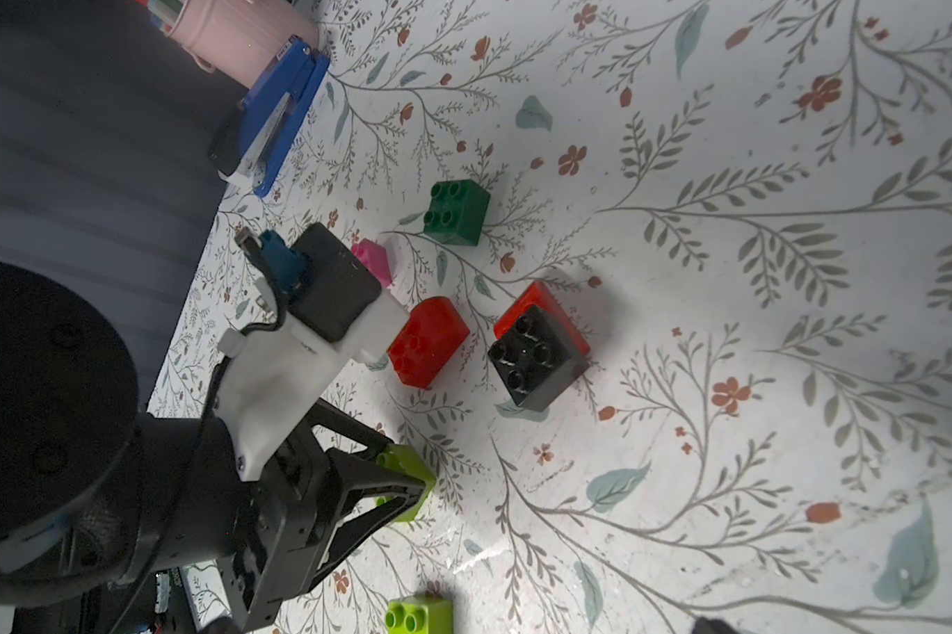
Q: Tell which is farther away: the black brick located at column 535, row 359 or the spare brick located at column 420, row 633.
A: the spare brick
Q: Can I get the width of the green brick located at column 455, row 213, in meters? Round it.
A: around 0.04 meters
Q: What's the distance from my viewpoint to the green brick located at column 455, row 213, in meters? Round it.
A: around 0.28 meters
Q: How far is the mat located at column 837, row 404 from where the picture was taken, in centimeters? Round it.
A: around 16 centimeters
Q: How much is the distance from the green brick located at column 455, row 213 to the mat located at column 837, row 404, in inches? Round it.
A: around 8 inches
